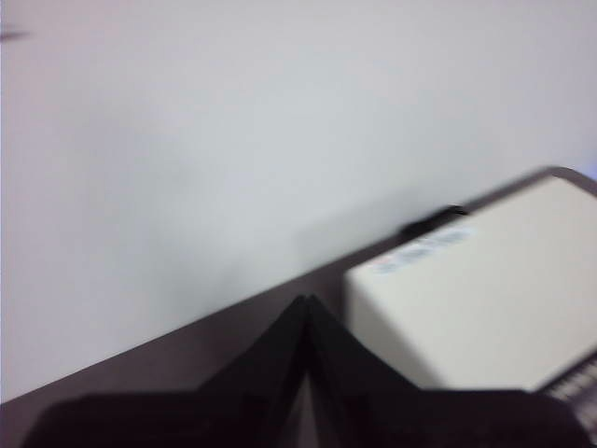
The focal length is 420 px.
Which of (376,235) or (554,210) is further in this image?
(376,235)

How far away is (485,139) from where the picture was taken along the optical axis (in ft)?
2.63

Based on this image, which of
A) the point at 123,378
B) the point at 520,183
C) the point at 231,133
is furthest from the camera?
the point at 520,183

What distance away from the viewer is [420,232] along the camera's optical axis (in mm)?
828

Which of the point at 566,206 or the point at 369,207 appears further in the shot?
the point at 369,207

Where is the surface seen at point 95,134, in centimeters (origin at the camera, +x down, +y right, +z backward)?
(-9.6, -22.5, -45.7)

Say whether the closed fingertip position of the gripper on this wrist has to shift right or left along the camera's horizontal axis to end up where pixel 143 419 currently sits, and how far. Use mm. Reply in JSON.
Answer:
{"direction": "left", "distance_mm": 21}

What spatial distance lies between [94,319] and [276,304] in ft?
0.92

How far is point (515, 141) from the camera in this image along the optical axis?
856 millimetres

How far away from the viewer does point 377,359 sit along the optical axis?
90mm

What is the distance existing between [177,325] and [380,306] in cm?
37.7

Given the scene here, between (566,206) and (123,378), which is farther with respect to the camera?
(123,378)

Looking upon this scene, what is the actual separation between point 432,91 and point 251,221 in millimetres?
345

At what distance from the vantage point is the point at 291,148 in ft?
1.94

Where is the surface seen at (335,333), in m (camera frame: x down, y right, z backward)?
(0.026, 0.007, -0.102)

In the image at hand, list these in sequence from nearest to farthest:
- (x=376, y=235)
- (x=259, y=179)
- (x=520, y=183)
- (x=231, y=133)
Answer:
(x=231, y=133), (x=259, y=179), (x=376, y=235), (x=520, y=183)

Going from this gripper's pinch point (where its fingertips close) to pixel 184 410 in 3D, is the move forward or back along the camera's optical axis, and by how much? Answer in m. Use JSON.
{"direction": "back", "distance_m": 0.069}

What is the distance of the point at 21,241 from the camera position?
0.49 meters

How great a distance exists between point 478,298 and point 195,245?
15.04 inches

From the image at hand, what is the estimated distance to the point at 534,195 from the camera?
1.907ft

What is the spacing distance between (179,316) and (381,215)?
0.40 meters

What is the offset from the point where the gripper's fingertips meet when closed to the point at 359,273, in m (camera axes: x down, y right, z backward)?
(0.028, 0.062, -0.372)

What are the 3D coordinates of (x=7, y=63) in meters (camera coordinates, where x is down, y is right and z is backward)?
(-0.147, -0.271, -0.385)

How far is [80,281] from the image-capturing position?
0.56 m

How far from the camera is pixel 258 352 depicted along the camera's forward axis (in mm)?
94

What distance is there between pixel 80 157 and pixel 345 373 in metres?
0.47

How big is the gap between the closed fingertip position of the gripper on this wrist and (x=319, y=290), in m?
0.63
